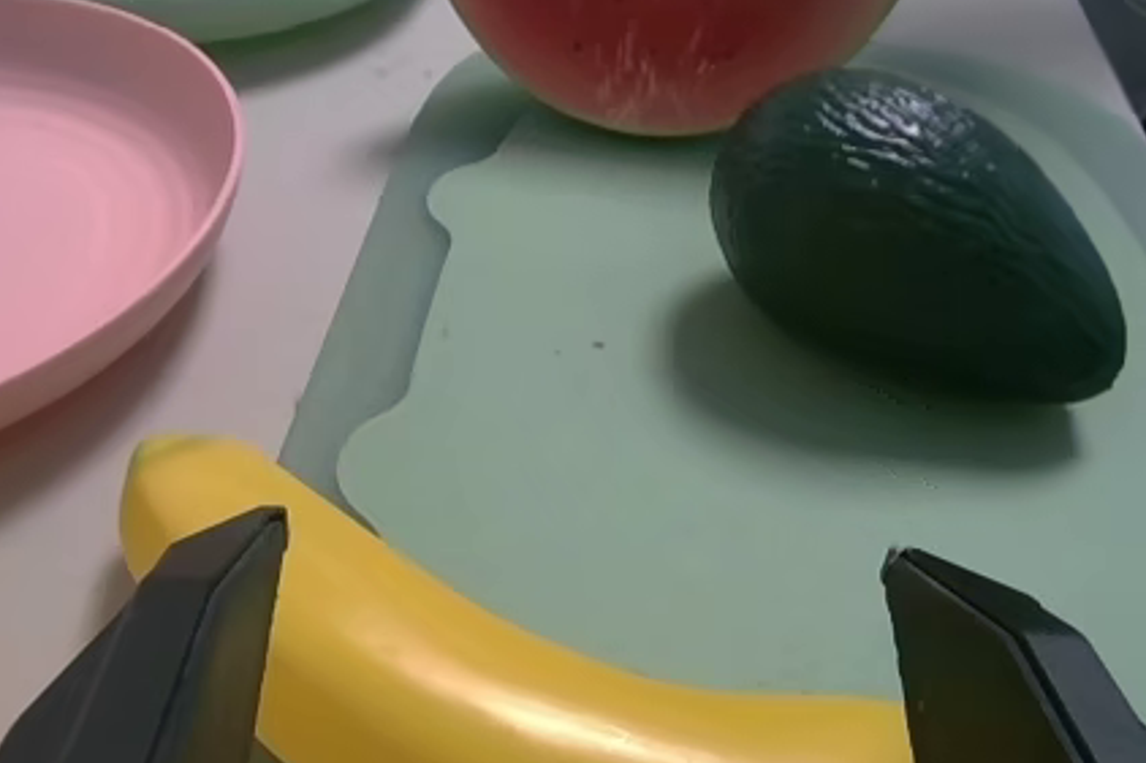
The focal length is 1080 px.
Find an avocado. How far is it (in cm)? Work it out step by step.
Position in the image: (886, 221)
Edge pixels: (717, 154), (1119, 312)
Size in the image = √((1119 - 717)² + (312 - 154)²) = 432 px
Actual size ≈ 9.0 cm
Distance = focal length × actual size / size in the image = 1080 × 9.0 / 432 = 22.5 cm
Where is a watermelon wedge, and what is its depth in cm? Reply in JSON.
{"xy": [650, 9], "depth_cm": 28.9}
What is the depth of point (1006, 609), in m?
0.103
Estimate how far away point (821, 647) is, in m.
0.197
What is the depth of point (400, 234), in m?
0.287
